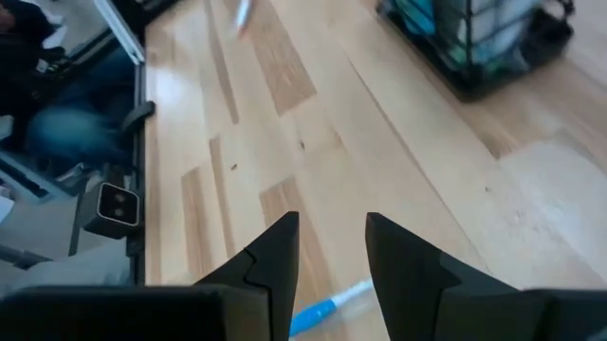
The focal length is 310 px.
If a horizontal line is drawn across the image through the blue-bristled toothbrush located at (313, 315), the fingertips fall above it.
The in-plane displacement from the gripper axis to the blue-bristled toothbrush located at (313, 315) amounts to 0.2 inches left and 4.2 inches down.
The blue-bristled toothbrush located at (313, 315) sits 4.9 inches from the gripper's fingertips.
